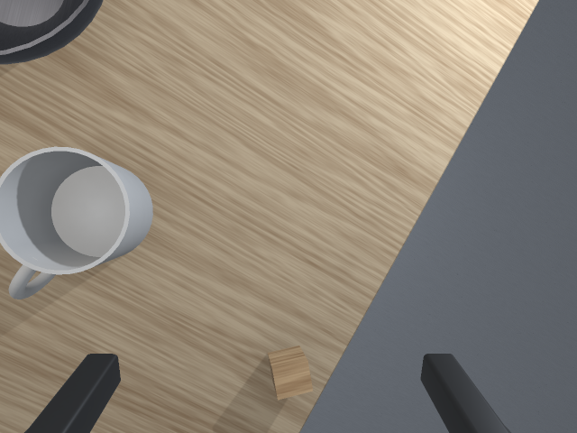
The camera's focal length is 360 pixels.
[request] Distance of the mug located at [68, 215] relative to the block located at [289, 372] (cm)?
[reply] 24.6
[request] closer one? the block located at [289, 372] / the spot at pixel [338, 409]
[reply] block located at [289, 372]
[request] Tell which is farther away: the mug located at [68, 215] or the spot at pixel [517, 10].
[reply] spot at pixel [517, 10]
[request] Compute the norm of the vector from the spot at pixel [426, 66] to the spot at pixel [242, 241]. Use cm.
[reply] 27.2
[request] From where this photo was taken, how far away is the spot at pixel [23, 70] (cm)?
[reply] 32.9
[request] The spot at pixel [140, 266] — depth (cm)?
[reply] 34.6
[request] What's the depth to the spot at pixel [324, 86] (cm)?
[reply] 37.5
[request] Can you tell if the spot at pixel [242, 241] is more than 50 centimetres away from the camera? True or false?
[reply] False.
